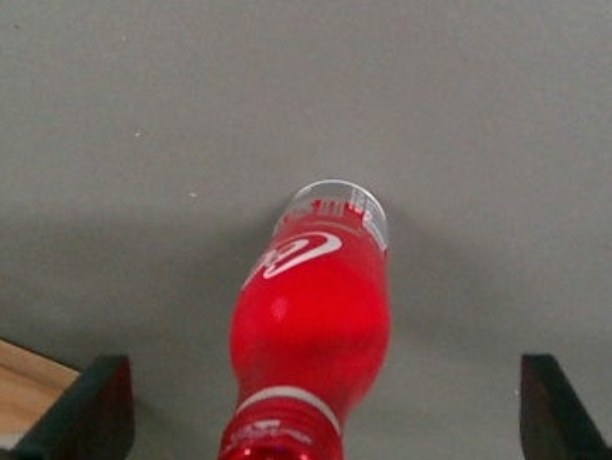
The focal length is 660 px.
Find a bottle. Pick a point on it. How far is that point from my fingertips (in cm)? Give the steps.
Where the fingertips would meet: at (318, 367), depth ≈ 15.5 cm
Bottle: at (311, 312), depth ≈ 19.2 cm
Forward = object depth - fingertip depth = 19.2 - 15.5 = 3.7 cm
Right of the fingertips ≈ -0.4 cm
Down from the fingertips ≈ -0.3 cm
Total distance = sqrt(forward^2 + right^2 + down^2) = sqrt(3.7^2 + (-0.4)^2 + (-0.3)^2) = 3.7 cm
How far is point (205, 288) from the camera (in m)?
0.334
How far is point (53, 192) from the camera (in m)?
0.325
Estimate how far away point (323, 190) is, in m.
0.309
